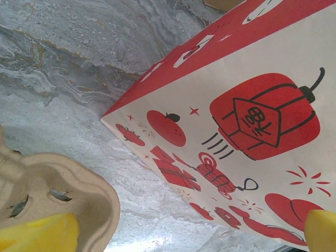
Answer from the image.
From where the picture was taken, the carrier at (51, 196) is about 8.5in away.
The sideways correction needed to align the end effector with the carrier at (51, 196) is 5.2in left.
